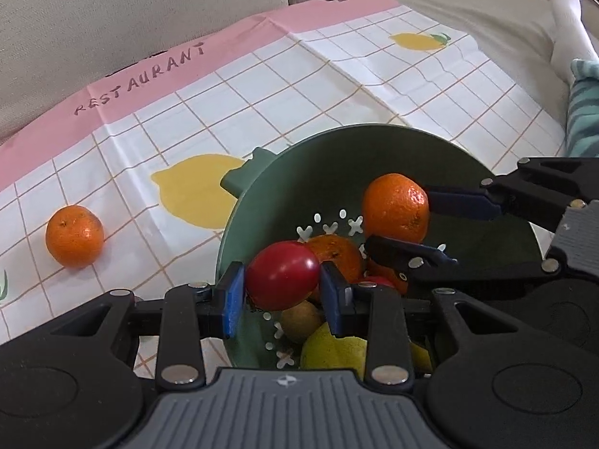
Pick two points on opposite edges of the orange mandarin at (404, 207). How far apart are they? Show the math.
Real span ~ 3.9 cm
Endpoints: (361, 203), (429, 210)
Apparent span = sqrt((429 - 361)**2 + (210 - 203)**2) = 68 px
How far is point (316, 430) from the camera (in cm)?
4.9
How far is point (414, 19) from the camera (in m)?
0.456
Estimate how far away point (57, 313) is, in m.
0.216
